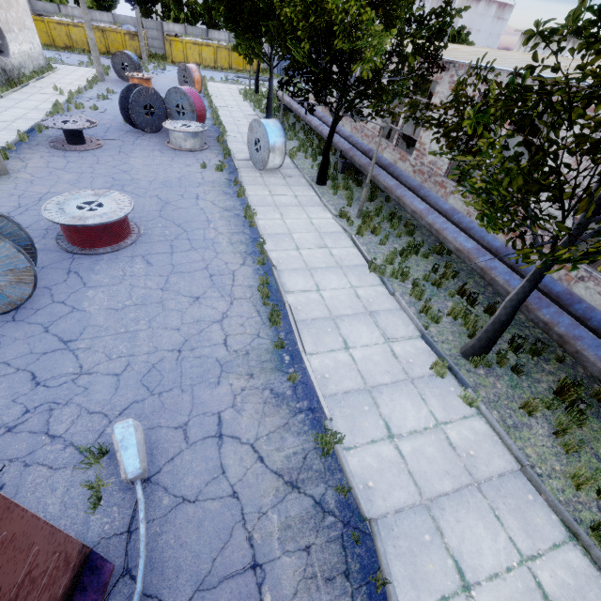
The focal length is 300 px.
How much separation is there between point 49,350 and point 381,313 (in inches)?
279

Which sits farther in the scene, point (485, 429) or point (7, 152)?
point (7, 152)

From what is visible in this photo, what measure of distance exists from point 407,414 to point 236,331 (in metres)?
3.84

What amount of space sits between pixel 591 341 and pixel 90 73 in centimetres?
3748

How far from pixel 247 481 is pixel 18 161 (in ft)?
47.9

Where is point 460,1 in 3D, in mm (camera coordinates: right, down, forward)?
(38895, -72658, 73000)

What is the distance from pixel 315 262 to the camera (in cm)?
901

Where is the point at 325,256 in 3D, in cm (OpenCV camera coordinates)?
(77, -135, 931)

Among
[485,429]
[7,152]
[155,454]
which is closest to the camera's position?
[155,454]

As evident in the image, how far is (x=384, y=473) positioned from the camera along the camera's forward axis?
4805 millimetres

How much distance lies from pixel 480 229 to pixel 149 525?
34.6 feet

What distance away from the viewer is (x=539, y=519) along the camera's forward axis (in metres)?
4.60

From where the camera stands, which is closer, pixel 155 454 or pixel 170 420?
pixel 155 454

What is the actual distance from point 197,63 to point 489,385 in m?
48.2

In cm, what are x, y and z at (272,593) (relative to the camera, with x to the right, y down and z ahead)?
(-33, 353, 362)

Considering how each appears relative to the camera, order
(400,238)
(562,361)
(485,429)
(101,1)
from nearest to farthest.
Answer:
(485,429) < (562,361) < (400,238) < (101,1)

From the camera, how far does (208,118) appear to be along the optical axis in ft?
64.9

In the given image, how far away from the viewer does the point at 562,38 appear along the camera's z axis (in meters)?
2.88

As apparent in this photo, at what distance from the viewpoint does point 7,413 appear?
4.73 m

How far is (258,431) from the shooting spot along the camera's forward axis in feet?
16.5

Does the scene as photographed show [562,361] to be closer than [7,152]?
Yes

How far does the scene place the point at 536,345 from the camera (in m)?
7.10

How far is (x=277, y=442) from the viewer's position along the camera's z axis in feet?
16.2
